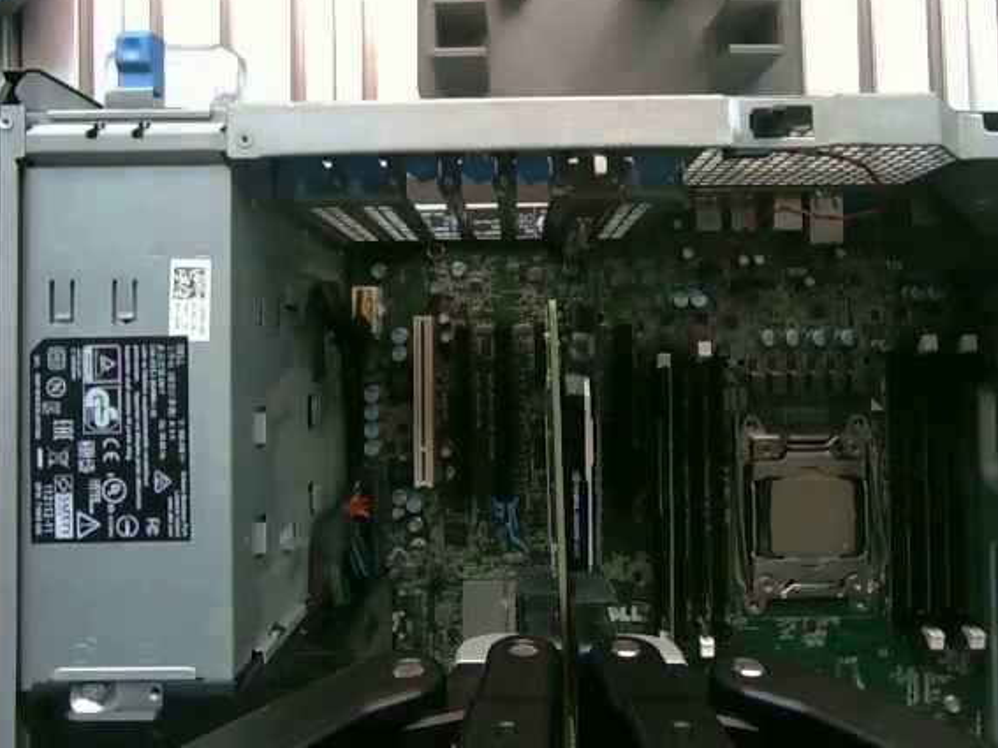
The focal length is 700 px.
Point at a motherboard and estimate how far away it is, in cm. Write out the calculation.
Location: (763, 388)
Edge pixels: (352, 466), (974, 466)
Apparent size = 974 − 352 = 622 px
Actual size ≈ 32.4 cm
Depth = focal length × actual size ÷ apparent size = 700 × 32.4 ÷ 622 = 36.5 cm
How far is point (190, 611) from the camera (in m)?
0.217
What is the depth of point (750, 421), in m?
0.362
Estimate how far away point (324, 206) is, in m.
0.267
